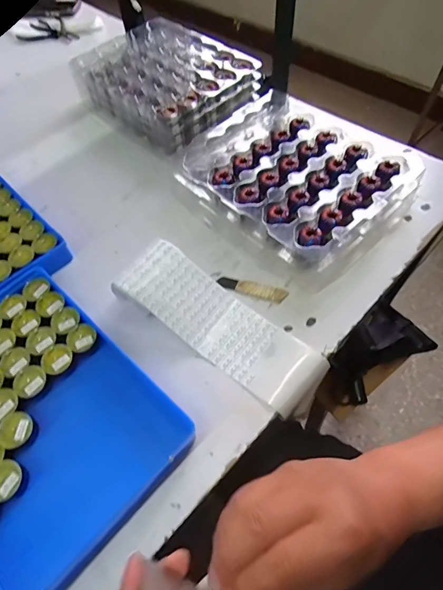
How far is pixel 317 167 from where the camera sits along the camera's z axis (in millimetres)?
519

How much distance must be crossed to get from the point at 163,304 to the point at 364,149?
1.240 feet

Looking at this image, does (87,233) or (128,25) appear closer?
(87,233)

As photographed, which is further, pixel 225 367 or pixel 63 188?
pixel 63 188

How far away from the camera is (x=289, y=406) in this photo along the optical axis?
15.78 inches

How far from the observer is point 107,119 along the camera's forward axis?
716 mm

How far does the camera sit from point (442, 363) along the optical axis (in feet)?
3.85

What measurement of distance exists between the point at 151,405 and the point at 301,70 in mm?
2195

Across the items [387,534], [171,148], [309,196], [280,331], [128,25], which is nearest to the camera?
[387,534]

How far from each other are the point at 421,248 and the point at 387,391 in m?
0.75

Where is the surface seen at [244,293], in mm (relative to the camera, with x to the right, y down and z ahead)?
(32, -3, 481)

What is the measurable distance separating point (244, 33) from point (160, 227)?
246.2 centimetres

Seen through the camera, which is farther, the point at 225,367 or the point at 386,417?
the point at 386,417

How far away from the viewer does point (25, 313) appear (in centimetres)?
45.8

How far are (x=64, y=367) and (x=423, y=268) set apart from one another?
4.492 feet

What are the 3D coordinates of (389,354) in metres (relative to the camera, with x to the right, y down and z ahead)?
(0.342, 0.121, 0.721)

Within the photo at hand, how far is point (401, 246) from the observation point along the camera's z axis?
0.51 meters

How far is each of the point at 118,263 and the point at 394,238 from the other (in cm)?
40.7

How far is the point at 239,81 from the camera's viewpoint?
633mm

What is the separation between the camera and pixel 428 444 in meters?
0.30

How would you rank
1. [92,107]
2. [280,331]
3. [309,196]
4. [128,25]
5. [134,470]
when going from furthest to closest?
[128,25] → [92,107] → [309,196] → [280,331] → [134,470]

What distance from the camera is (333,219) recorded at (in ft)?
1.52

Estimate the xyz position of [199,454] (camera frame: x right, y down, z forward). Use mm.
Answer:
(-24, 172, 381)
